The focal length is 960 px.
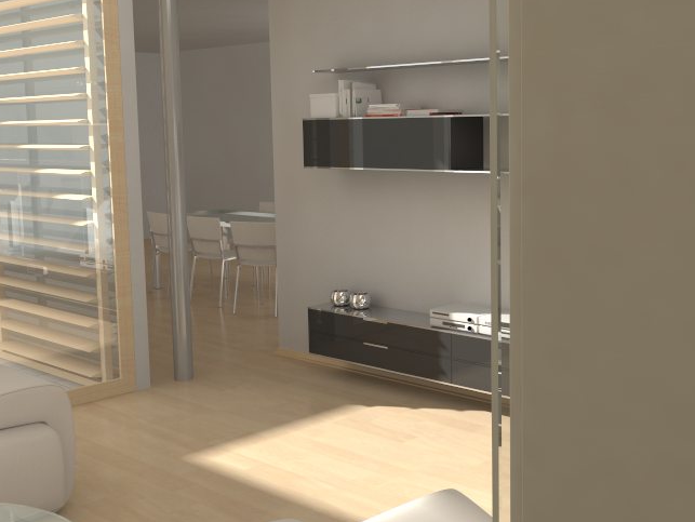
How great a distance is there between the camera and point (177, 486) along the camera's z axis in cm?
442

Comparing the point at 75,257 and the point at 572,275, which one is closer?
the point at 572,275

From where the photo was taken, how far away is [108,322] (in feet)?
19.3

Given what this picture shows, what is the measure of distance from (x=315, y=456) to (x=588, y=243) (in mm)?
4508

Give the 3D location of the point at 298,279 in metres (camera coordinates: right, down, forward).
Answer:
(-0.33, 0.13, 6.68)

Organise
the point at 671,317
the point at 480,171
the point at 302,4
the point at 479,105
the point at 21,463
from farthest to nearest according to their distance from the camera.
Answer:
the point at 302,4 → the point at 479,105 → the point at 480,171 → the point at 21,463 → the point at 671,317

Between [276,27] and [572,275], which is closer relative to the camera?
[572,275]

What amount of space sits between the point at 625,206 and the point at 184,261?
5.91 metres

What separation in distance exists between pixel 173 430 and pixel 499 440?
5.01m

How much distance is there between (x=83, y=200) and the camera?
5687 millimetres

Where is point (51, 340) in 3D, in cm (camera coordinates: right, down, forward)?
(-170, 46, 563)

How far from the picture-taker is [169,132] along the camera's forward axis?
237 inches

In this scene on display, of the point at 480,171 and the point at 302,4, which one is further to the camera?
the point at 302,4

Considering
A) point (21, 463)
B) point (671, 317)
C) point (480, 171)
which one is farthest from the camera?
point (480, 171)

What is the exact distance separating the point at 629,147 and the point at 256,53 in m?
12.6

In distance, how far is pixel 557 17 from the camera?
0.36m

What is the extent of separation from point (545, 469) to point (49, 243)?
547 cm

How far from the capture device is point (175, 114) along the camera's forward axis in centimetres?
600

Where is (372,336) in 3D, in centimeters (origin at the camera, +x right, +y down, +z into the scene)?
(15, 46, 580)

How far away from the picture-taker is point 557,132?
36 centimetres

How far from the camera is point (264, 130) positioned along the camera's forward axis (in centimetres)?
1265

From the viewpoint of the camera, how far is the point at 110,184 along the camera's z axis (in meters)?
5.80

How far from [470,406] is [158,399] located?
1872mm
